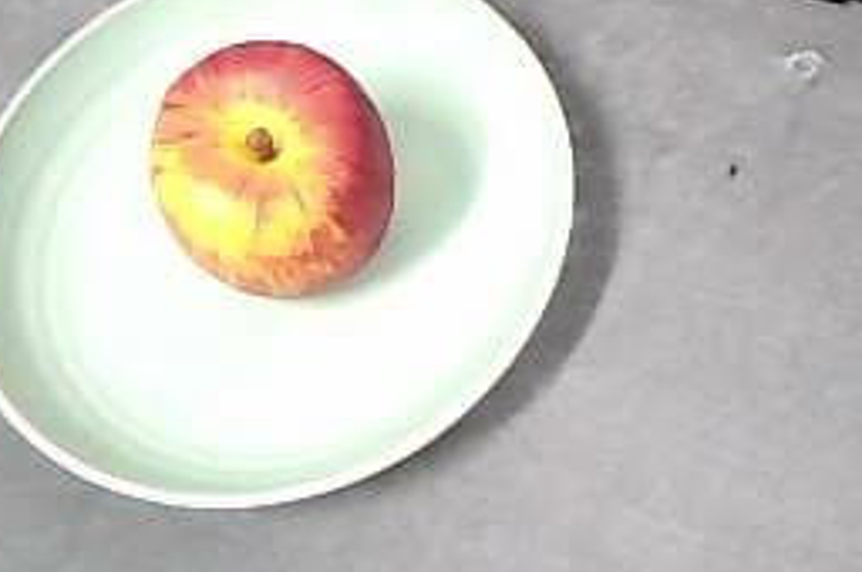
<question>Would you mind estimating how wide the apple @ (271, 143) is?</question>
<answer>Something like 68mm.</answer>
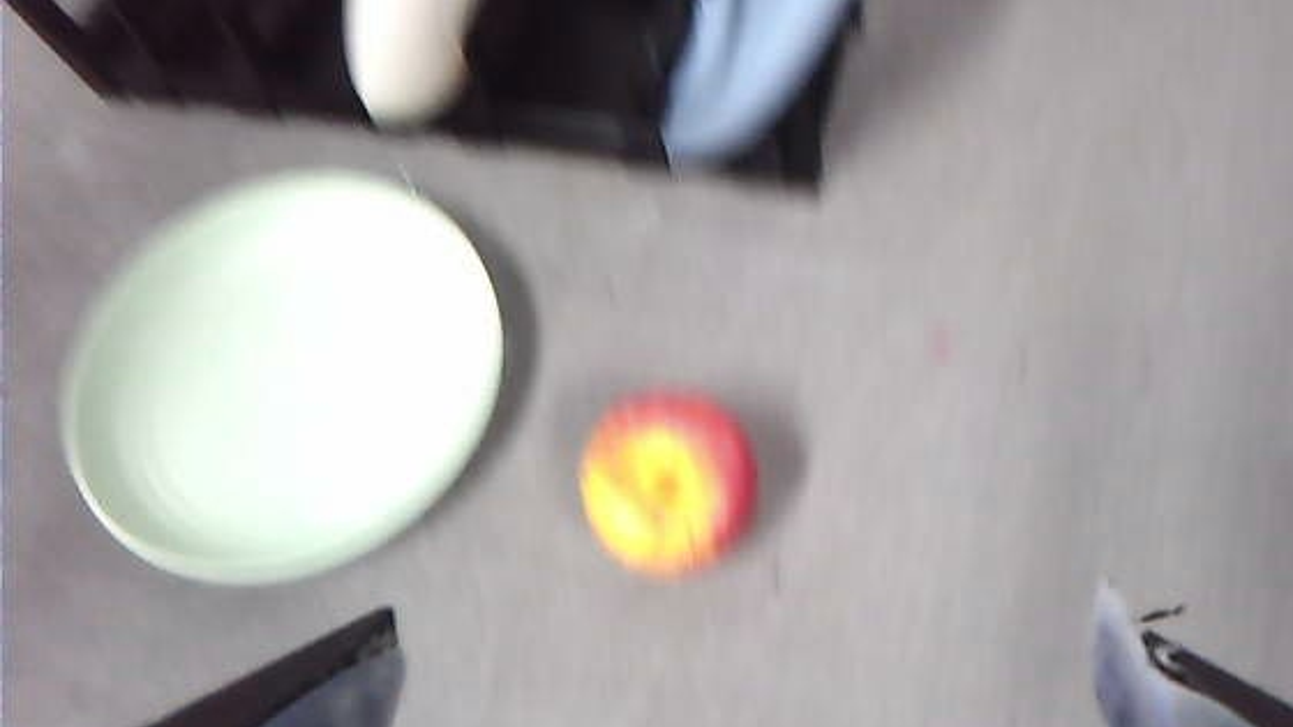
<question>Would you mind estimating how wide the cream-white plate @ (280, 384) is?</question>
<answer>Something like 196mm.</answer>
